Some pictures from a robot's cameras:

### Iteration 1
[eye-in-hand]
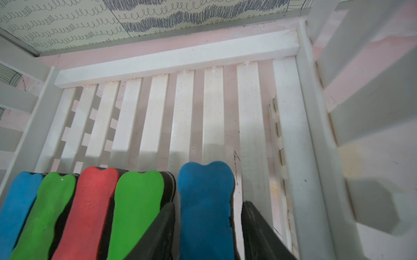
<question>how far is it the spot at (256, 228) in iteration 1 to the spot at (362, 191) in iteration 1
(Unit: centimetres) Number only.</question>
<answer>5.7</answer>
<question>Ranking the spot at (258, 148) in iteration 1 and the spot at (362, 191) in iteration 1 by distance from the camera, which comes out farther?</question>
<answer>spot at (258, 148) in iteration 1</answer>

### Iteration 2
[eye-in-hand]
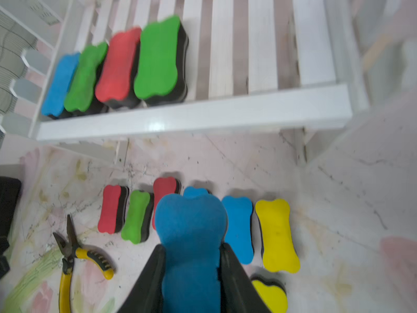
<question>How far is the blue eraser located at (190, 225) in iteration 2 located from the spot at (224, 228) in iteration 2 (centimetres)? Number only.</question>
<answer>1.7</answer>
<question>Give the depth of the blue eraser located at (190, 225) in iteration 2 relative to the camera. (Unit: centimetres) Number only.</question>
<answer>8.7</answer>
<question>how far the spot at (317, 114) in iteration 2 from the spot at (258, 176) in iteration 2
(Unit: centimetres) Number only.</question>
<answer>14.7</answer>
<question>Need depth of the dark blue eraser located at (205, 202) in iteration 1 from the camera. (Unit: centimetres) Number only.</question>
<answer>8.8</answer>
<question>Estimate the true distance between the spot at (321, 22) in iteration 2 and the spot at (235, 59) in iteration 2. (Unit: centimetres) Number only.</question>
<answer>6.0</answer>
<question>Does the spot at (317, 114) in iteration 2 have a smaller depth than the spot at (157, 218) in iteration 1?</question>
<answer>no</answer>
